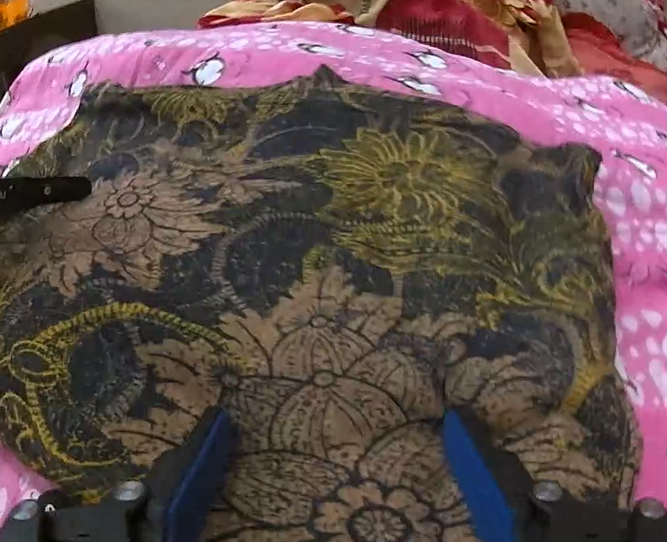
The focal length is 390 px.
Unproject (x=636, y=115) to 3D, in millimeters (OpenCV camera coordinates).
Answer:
(332, -185, 304)

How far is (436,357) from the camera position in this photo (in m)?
0.128

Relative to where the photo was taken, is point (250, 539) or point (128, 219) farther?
point (128, 219)

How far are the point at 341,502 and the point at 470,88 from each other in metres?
0.310

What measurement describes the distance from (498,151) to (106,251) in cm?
21.8

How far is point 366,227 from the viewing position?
0.593 ft

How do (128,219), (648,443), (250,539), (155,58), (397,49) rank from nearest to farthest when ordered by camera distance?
(250,539) < (648,443) < (128,219) < (155,58) < (397,49)

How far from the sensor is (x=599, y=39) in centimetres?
60.7

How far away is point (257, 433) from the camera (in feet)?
0.367

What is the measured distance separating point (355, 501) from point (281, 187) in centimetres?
15.1

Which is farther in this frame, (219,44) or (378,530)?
(219,44)

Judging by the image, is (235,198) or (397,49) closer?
(235,198)

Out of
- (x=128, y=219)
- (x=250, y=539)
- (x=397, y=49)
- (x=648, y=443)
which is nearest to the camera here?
(x=250, y=539)

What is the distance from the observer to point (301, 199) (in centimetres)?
18.8

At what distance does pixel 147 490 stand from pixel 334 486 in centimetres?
5.4

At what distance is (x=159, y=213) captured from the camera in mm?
182

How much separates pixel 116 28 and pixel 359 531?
1976mm

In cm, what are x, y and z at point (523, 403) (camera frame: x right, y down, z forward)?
(6.2, 4.2, 11.0)

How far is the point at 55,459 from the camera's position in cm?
8.9

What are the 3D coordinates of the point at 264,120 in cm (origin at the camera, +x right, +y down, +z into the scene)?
(-4.5, -10.0, 23.9)

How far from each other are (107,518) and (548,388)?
0.131 m

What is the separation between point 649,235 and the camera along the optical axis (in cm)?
20.3

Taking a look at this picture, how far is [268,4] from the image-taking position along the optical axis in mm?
516
